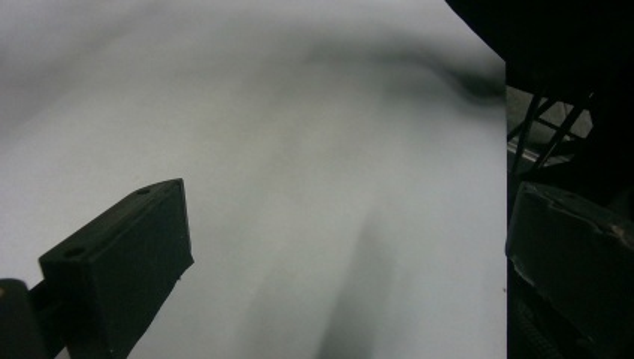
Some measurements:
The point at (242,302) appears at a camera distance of 13.5 cm.
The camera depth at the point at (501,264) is 17.2 cm.
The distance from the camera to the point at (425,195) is 18.9 cm.
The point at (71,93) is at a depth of 18.2 cm.
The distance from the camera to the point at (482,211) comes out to 19.0 cm.
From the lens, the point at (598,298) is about 6.3 cm away.
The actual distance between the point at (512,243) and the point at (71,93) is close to 22.3 cm.
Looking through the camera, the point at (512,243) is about 8.5 cm away.
